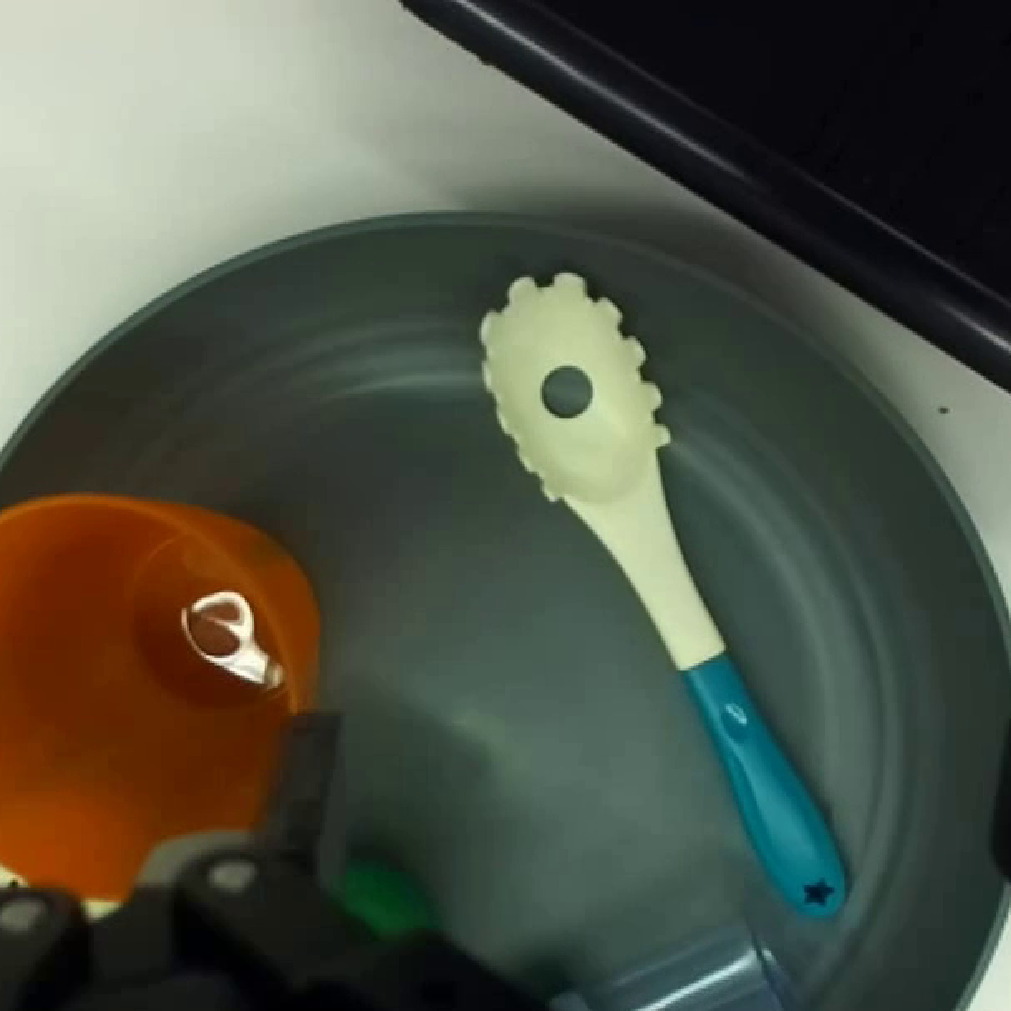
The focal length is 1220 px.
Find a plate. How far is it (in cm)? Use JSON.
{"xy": [426, 599], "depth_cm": 29.8}
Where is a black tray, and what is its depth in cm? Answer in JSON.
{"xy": [807, 217], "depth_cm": 24.8}
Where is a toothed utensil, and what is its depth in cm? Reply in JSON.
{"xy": [658, 572], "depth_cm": 28.3}
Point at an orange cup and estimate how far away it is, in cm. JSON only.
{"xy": [62, 696], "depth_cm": 27.0}
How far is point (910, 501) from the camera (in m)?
0.256
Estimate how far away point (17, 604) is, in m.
0.253
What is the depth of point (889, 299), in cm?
25.1
